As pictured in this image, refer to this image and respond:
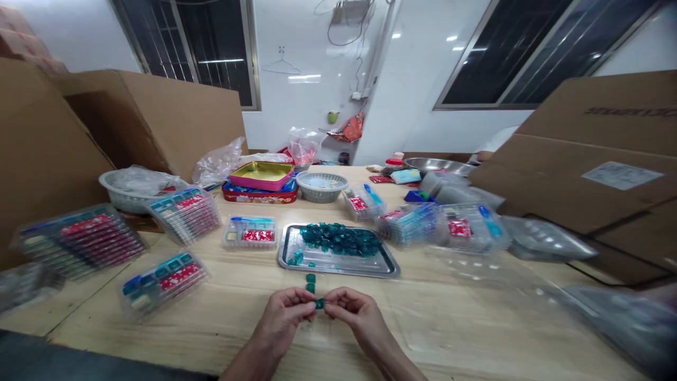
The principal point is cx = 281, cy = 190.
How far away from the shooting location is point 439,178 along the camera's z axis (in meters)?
0.768

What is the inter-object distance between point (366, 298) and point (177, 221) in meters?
0.478

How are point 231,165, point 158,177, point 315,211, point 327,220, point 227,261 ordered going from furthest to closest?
point 231,165
point 315,211
point 327,220
point 158,177
point 227,261

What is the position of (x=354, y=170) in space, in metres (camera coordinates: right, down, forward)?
(0.510, -0.186, 1.162)

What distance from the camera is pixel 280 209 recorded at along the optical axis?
73.3 cm

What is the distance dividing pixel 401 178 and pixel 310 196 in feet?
1.885

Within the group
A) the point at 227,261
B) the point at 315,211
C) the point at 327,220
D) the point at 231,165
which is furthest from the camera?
the point at 231,165

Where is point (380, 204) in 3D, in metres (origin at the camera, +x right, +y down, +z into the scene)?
(0.333, 0.063, 0.559)

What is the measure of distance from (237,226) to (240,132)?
93.9 centimetres

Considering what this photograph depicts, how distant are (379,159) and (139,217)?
7.282 ft

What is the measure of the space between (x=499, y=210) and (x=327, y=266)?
29.82 inches

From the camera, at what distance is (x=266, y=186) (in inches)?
26.57

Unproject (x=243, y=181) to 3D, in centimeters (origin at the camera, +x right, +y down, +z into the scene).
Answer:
(-16.5, -5.4, 71.5)

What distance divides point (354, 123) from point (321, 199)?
1423 millimetres

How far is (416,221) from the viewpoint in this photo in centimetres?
46.5

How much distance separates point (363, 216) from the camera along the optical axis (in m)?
0.578

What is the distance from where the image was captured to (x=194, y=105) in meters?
1.105

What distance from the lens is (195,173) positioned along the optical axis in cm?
76.5

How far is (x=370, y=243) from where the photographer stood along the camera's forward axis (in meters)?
0.492

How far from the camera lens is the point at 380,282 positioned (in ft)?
1.322

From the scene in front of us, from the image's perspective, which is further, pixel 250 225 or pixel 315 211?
pixel 315 211

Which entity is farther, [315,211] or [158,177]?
[315,211]

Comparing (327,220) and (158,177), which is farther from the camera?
(327,220)
